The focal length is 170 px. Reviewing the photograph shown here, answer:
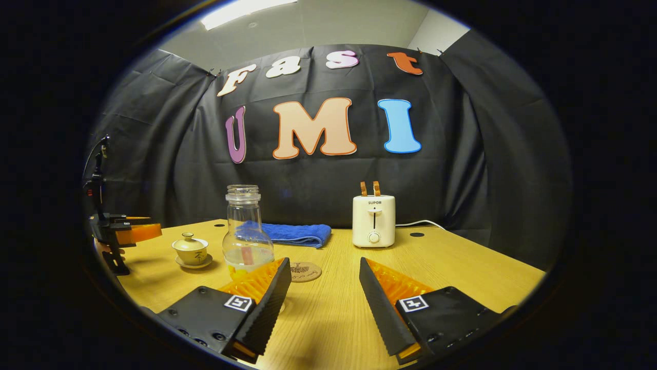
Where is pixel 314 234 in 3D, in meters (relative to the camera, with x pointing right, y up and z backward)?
(-0.046, -0.156, -0.491)

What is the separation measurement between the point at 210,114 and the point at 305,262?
1155mm

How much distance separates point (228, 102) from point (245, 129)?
0.345 metres

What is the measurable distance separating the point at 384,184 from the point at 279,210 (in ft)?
1.569

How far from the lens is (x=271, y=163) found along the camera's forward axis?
726 millimetres

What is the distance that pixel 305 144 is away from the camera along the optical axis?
690 millimetres

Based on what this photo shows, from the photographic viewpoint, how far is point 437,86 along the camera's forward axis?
568 millimetres

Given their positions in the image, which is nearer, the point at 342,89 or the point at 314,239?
the point at 314,239

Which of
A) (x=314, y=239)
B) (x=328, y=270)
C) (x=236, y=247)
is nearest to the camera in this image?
(x=236, y=247)

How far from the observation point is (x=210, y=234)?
0.507 meters

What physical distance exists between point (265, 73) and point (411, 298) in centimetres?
122.5

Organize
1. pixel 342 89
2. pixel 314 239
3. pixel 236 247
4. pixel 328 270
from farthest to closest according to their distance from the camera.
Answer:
pixel 342 89
pixel 314 239
pixel 328 270
pixel 236 247

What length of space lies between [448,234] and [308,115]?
807 mm

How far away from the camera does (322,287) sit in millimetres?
240

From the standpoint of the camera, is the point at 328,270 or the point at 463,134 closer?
the point at 328,270

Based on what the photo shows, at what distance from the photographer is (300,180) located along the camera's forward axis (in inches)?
27.66

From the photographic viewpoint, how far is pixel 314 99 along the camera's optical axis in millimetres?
685

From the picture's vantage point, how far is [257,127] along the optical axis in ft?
2.403

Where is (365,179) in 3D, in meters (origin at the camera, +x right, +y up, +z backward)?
(0.148, 0.051, -0.654)

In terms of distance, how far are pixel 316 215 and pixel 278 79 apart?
34.92 inches

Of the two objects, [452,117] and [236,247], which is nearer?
[236,247]

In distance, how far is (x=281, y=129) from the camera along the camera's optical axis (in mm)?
709

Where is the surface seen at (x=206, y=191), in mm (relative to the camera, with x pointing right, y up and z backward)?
(-729, -12, -787)
